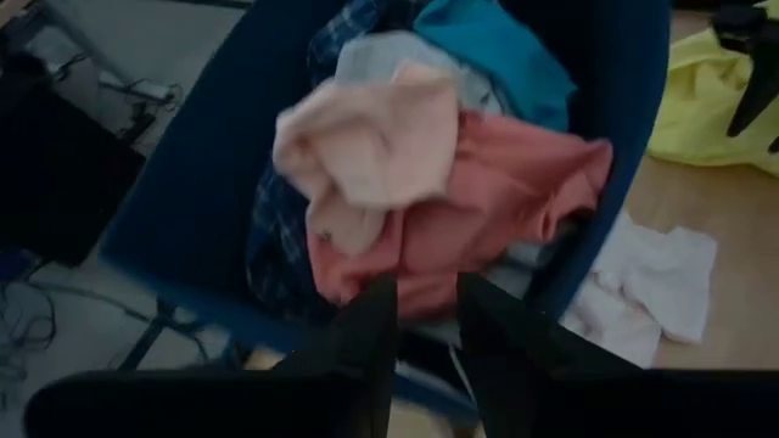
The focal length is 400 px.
What would it take, sideways and vertically, for the arm to point at the pink garment seen at 528,170? (Unit: cm) Return JSON. Use signs: + is right and down.
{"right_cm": 7.3, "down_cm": -0.3}
How much more must the gripper move forward for its fingers to be level with the pink garment seen at 528,170? (Unit: cm) Return JSON.
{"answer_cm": 14.1}
